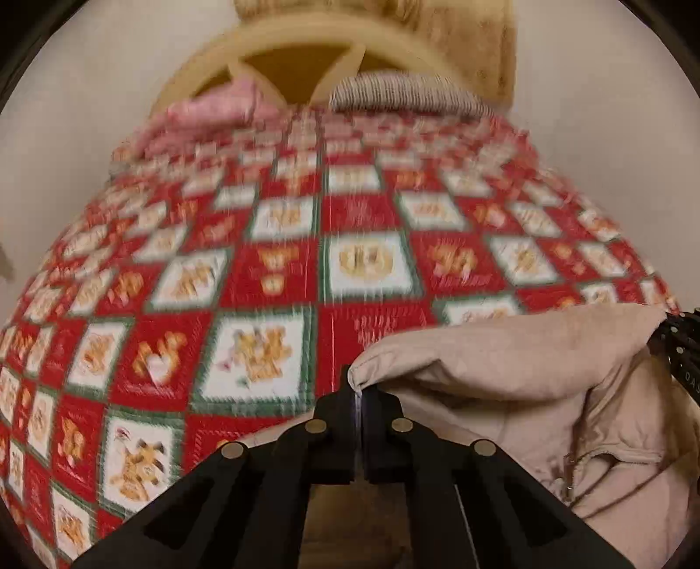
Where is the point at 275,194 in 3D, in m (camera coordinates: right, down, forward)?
(-0.111, -0.153, 0.356)

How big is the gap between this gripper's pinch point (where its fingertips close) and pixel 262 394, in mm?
77

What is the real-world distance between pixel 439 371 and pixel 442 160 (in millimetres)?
490

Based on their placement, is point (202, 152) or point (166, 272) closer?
point (166, 272)

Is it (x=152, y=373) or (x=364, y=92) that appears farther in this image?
(x=364, y=92)

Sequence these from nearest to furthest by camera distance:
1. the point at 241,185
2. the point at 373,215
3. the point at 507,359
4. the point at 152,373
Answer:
the point at 507,359, the point at 152,373, the point at 373,215, the point at 241,185

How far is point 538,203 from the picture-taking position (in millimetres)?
370

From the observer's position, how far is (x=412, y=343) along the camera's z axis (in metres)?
0.12

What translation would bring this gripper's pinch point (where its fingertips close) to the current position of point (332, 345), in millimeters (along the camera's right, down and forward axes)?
(-14, -2, 64)

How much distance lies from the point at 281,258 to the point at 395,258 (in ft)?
0.37

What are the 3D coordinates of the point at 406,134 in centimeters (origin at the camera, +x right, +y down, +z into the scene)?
(14.3, -43.4, 60.0)

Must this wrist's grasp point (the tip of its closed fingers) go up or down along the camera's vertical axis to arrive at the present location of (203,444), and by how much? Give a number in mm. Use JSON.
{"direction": "down", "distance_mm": 61}

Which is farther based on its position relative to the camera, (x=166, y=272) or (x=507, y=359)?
(x=166, y=272)

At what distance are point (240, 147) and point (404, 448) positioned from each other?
2.306ft

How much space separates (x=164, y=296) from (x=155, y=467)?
0.17 meters

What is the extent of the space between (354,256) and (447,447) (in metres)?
0.21

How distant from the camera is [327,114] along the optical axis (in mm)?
781

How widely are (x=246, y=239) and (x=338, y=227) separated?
0.11 m

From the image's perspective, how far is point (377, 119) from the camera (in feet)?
2.39

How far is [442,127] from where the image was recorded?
2.272 ft

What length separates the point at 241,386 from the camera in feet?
0.56

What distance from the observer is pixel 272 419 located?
0.16 m

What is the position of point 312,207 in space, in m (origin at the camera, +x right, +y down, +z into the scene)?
(-0.050, -0.117, 0.324)

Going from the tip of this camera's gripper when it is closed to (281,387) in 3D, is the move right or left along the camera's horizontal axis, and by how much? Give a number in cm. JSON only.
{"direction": "left", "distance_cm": 4.7}

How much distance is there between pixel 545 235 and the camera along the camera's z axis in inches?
11.91

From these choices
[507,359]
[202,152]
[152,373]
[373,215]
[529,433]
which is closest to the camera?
[507,359]

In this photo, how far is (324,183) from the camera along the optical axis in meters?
0.37
